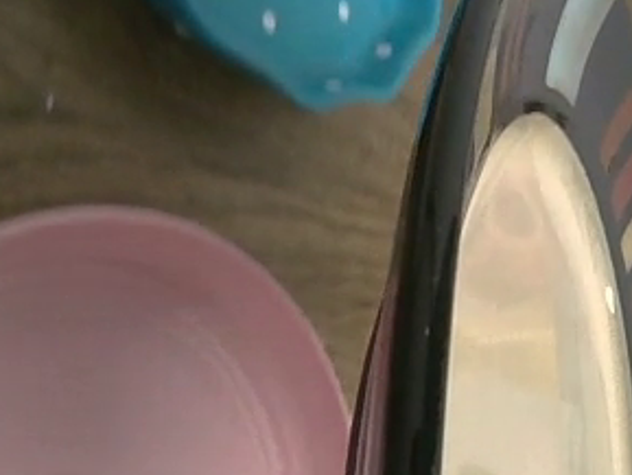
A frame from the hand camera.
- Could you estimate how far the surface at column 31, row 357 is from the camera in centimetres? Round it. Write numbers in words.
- Twenty-three centimetres
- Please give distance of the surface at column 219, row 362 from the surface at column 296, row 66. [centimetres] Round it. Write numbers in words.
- Eleven centimetres
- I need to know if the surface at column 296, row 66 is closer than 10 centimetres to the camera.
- No
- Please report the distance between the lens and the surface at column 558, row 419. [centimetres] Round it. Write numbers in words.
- Twenty-one centimetres
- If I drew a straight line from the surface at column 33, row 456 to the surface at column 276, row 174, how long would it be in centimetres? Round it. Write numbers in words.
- Fourteen centimetres
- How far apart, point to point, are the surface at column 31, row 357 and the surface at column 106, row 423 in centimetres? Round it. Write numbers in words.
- Three centimetres
